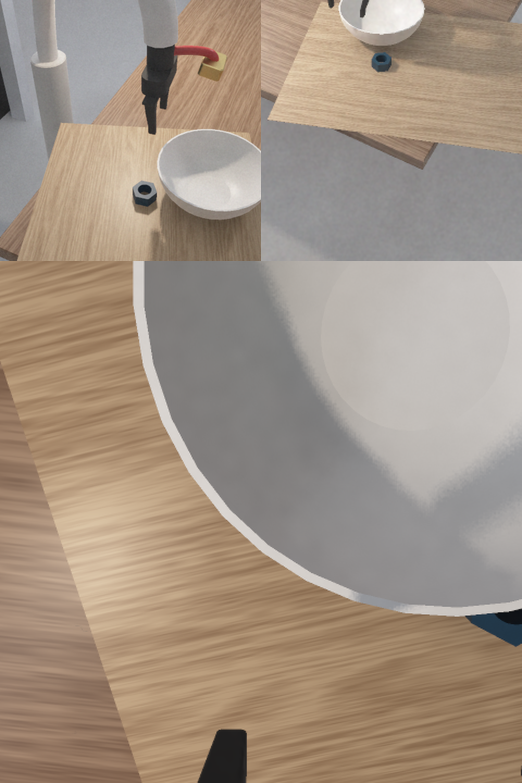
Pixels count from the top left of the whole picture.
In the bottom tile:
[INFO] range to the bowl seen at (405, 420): 0.205 meters
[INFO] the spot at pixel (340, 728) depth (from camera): 0.240 meters
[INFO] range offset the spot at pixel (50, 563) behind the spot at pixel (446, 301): 0.037 meters
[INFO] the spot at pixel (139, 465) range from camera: 0.220 meters
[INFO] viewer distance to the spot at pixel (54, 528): 0.228 meters
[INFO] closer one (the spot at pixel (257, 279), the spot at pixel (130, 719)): the spot at pixel (257, 279)
